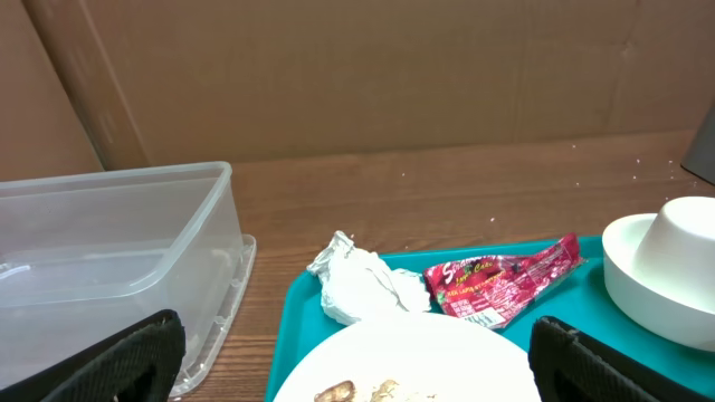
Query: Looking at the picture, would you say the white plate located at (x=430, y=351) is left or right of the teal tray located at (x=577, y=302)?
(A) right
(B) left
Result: B
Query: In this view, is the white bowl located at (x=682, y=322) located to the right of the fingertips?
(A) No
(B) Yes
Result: B
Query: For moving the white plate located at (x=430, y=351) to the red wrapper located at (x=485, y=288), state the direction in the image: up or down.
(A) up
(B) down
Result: A
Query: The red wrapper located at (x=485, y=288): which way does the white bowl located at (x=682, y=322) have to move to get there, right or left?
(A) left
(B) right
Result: A
